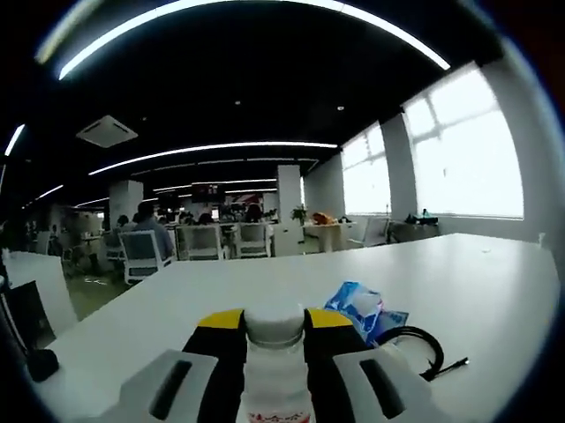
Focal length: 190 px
- the blue tissue packet at (x=361, y=307) z distance from camera (m): 0.27
- the white cap at (x=274, y=321) depth value (m): 0.09
- depth to the spot at (x=321, y=322) (m): 0.09
- depth reading for the spot at (x=414, y=135) (m): 2.15
- depth gap the spot at (x=349, y=157) vs the spot at (x=376, y=145) (m): 1.10
- line length the spot at (x=414, y=135) to the blue tissue packet at (x=361, y=307) (m): 3.14
- depth reading for the spot at (x=380, y=153) (m): 3.17
- viewer distance to the spot at (x=252, y=283) (m): 0.61
